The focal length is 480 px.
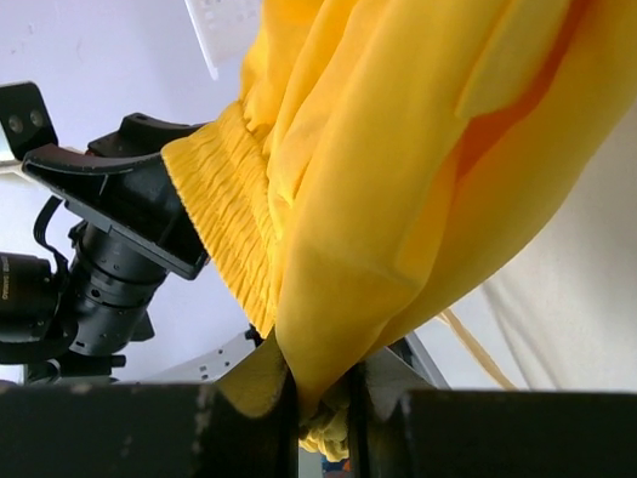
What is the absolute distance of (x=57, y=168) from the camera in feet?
0.786

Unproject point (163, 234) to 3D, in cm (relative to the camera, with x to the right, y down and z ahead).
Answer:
(-8.2, -0.3, 24.8)

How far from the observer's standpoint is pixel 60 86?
67.1 centimetres

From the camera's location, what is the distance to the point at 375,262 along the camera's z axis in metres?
0.089

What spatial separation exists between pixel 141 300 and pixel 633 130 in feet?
0.943

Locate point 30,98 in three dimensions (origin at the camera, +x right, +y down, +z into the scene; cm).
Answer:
(-16.9, -8.2, 27.7)

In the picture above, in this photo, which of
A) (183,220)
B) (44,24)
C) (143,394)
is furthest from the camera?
(44,24)

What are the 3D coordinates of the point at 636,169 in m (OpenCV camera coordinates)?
(0.091, -0.020, 0.132)

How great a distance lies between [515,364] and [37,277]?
0.946 ft

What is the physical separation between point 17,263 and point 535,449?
1.048ft

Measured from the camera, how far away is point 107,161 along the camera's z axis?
0.245m

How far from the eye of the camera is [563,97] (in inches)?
3.49

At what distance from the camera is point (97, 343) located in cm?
32.5

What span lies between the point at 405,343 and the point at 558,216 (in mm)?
376

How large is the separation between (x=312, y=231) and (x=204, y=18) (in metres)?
0.434

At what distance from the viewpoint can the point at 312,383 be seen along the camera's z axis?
9.8 cm

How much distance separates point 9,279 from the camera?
27.8cm

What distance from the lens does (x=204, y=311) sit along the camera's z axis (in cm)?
83.5

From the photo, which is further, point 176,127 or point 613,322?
point 176,127

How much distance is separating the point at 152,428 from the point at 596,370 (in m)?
0.194

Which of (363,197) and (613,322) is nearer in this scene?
(363,197)

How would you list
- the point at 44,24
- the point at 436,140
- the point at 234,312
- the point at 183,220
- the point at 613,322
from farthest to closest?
the point at 234,312, the point at 44,24, the point at 183,220, the point at 613,322, the point at 436,140

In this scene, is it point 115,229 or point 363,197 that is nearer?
point 363,197
